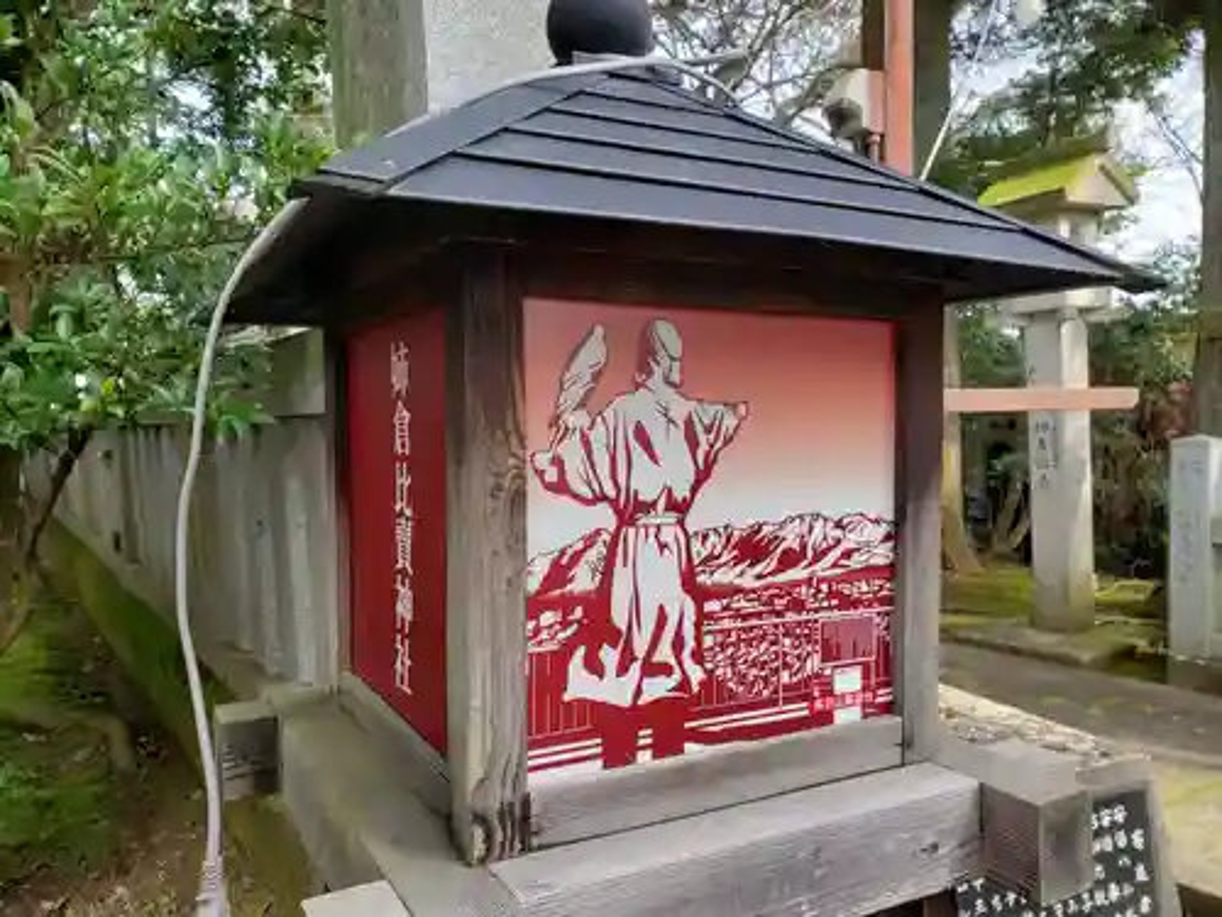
> Give me a length estimate for the wooden post near (x=485, y=566). Report lengths in meters. Leave out the unit.
0.59
> How broad is the wooden lantern frame near (x=502, y=544)? Report lengths in meters. Leave out the unit.
0.59
> Do you know how wide the red illuminated panel near (x=702, y=526) is? Report lengths in meters. Leave out the unit.
0.39
> Work out how far the dark tiled roof near (x=692, y=182) is from the red illuminated panel near (x=702, y=526). Report lengths in meters. Leave out the unit.
0.38
> how far is the wooden lantern frame near (x=502, y=544) from the wooden post near (x=485, y=566) in real life
Report lengths in meters. Leave out the unit.
0.03
